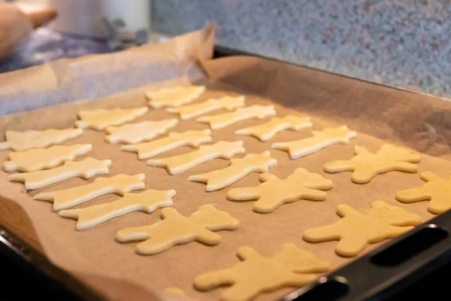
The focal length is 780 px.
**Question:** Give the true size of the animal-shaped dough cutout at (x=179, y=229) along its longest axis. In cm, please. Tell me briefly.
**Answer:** Maybe 6.8 centimetres.

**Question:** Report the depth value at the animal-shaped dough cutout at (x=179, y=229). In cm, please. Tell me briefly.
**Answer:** Its depth is about 43.4 centimetres.

